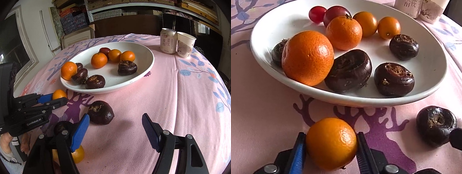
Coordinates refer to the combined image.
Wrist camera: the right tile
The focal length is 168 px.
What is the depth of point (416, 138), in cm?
14.1
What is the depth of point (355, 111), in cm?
15.6
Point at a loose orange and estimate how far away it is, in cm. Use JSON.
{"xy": [331, 142], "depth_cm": 10.1}
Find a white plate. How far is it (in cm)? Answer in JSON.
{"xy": [284, 26], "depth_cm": 22.8}
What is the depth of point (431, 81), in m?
0.16
